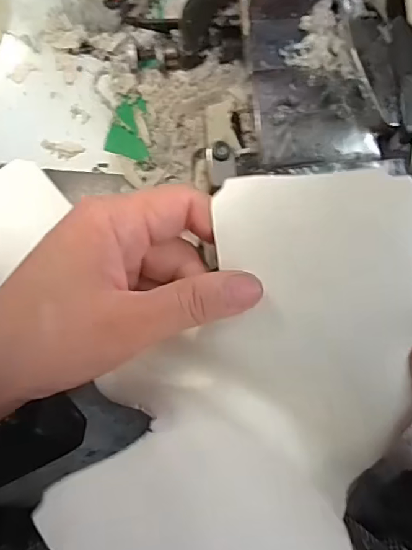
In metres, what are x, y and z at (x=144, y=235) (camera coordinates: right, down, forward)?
(-0.026, -0.016, 0.202)

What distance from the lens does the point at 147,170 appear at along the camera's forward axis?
380 millimetres

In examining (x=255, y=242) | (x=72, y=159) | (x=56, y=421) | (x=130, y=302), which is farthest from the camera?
(x=72, y=159)

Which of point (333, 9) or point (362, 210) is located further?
point (333, 9)

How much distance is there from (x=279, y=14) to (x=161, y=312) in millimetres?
171

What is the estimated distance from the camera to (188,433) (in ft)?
0.641

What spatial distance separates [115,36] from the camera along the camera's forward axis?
373 millimetres

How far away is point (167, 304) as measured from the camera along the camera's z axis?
0.184 metres

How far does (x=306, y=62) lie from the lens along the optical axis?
25.3cm

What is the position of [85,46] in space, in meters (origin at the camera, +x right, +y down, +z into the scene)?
(-0.093, -0.174, 0.380)

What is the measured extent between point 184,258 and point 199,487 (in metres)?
0.094

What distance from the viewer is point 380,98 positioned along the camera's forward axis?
9.36 inches

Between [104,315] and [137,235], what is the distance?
41 mm

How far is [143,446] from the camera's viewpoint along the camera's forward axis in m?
0.189

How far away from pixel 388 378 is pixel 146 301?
113 mm

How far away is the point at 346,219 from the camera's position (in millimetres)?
199

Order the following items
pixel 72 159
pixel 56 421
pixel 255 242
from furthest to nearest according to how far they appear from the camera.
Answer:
1. pixel 72 159
2. pixel 56 421
3. pixel 255 242

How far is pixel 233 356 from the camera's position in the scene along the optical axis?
21.5cm

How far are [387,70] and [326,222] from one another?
9.0 centimetres

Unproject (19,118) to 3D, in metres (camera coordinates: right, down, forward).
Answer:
(-0.144, -0.119, 0.378)

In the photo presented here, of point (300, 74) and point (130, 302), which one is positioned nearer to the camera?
point (130, 302)

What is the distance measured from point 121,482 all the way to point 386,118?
0.199 m

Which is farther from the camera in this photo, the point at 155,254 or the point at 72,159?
the point at 72,159
